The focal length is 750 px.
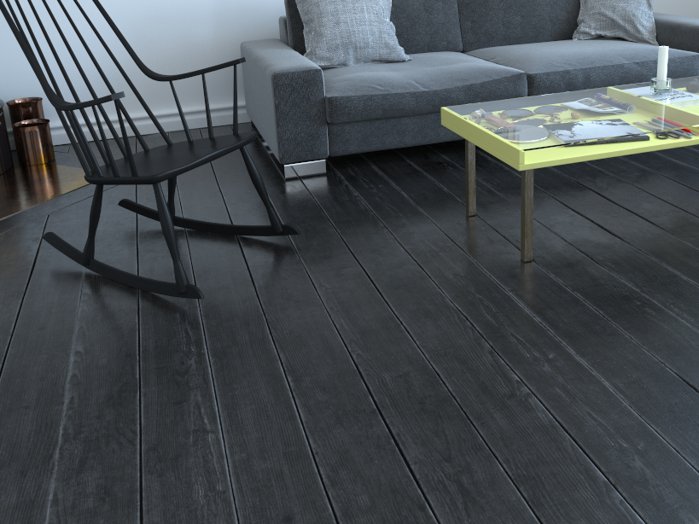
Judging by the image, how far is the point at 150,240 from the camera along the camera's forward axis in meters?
2.74

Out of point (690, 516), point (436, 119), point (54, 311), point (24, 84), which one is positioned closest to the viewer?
point (690, 516)

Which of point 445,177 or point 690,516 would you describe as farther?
point 445,177

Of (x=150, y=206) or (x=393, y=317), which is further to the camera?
(x=150, y=206)

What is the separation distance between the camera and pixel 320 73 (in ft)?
10.2

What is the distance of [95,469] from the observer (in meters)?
1.64

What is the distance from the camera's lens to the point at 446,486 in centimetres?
153

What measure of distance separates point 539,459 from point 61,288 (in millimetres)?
1575

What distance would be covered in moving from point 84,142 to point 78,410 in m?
0.85

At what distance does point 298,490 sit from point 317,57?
245 cm

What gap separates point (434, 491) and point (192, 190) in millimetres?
2035

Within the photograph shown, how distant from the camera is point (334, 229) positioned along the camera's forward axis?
8.98ft

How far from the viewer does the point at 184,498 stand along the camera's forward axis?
155 centimetres

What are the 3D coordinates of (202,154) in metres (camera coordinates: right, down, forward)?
(-0.45, -0.33, 2.30)

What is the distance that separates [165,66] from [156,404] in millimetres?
2666

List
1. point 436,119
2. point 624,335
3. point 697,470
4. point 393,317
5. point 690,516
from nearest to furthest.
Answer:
point 690,516 < point 697,470 < point 624,335 < point 393,317 < point 436,119

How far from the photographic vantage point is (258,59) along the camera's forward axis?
342cm

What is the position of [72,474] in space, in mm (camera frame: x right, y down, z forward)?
(-569, 430, 1631)

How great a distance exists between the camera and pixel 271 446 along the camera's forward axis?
1671 millimetres

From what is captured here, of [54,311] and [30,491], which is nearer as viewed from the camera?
[30,491]

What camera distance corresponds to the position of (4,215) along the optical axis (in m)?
3.06

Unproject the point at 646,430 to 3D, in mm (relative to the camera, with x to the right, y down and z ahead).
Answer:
(624, 349, 1643)

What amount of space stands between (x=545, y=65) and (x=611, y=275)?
1.49 m
